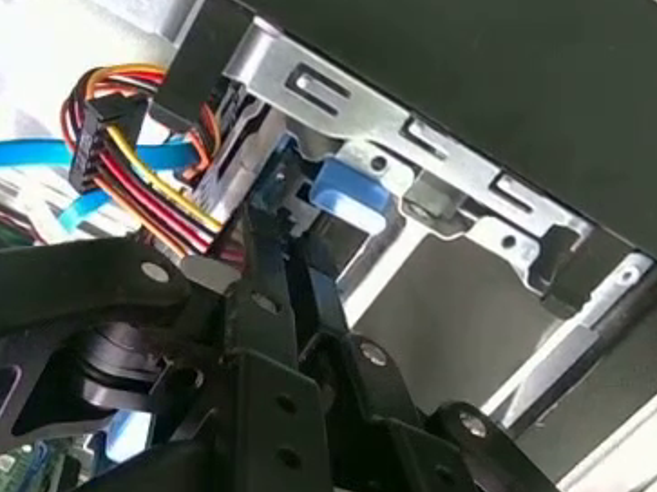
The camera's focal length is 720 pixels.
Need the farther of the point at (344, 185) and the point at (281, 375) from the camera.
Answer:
The point at (344, 185) is farther.
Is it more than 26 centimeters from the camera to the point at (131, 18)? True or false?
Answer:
False
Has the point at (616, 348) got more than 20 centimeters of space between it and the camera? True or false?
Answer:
False
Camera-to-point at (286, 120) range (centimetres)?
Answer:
About 16.6 centimeters.
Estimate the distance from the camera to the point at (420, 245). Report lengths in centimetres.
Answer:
Close to 29.7 centimeters.
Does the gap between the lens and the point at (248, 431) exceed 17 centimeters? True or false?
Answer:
False
